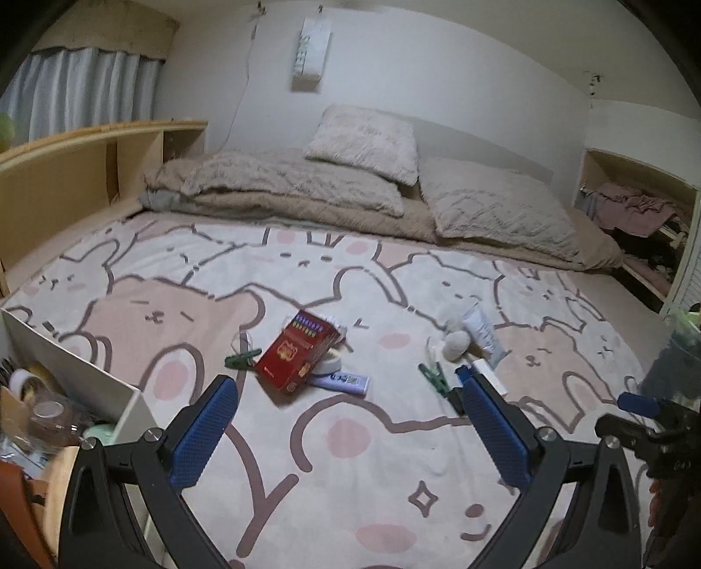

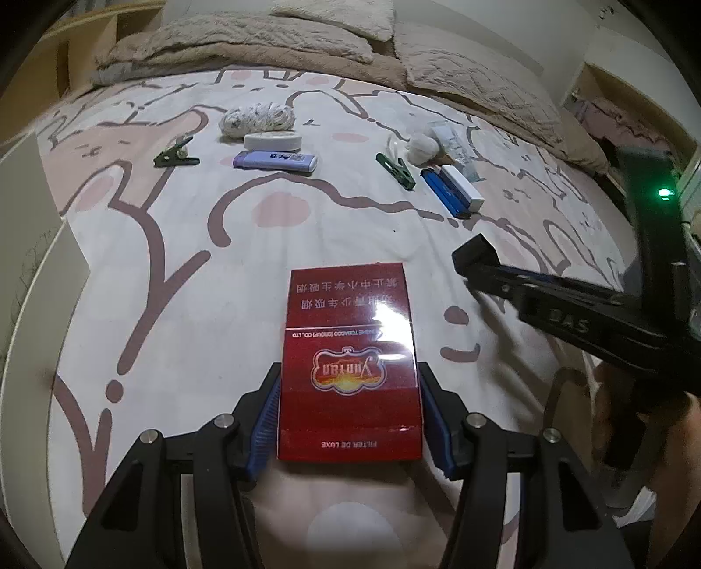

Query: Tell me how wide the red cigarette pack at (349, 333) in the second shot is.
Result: My estimate is 5.4 centimetres.
